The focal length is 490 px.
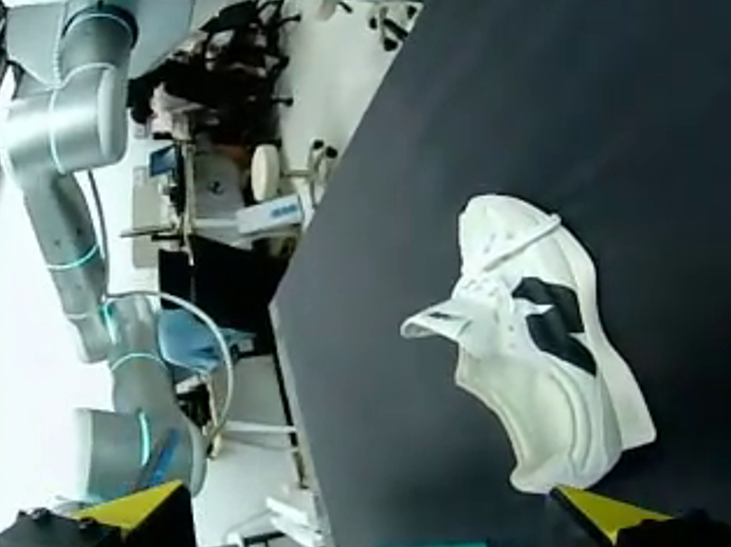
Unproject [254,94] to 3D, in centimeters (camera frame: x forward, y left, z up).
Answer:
(363.9, 86.8, 142.2)

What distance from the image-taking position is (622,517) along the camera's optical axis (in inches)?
2.94

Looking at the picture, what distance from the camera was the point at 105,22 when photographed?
0.628m

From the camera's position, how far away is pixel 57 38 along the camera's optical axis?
643 millimetres

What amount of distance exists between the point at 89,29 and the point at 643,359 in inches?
32.87

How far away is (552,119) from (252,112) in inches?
144.69

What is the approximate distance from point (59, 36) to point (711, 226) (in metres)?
0.906

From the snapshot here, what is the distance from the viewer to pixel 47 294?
319.8cm

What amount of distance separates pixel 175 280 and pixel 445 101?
68.77 inches

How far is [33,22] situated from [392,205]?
0.683 meters

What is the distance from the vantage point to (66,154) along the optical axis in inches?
21.26

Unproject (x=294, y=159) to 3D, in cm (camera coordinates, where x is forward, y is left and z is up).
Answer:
(342.1, 50.4, 81.6)

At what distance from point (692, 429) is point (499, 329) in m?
0.178

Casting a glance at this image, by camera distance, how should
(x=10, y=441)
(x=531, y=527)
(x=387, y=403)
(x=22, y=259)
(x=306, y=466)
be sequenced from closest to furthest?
(x=531, y=527) < (x=387, y=403) < (x=306, y=466) < (x=10, y=441) < (x=22, y=259)

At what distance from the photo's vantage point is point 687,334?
31.4cm

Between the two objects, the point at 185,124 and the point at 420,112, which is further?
the point at 185,124

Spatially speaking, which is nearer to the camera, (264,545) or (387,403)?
(387,403)

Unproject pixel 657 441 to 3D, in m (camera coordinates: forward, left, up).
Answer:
(0.332, -0.238, -0.133)

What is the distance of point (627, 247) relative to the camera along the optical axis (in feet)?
1.203

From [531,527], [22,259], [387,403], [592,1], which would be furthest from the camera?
[22,259]

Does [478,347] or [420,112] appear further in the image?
[420,112]

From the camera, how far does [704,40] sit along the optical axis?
278 millimetres

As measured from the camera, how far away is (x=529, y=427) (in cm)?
36.3
